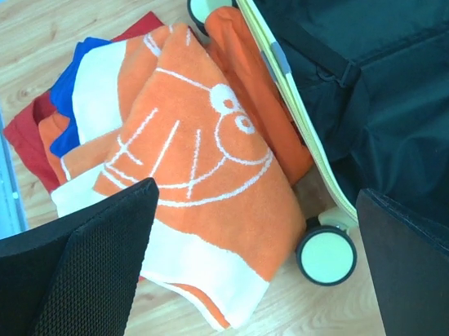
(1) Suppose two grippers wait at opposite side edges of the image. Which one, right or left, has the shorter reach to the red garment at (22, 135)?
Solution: left
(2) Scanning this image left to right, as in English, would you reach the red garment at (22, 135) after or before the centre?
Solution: before
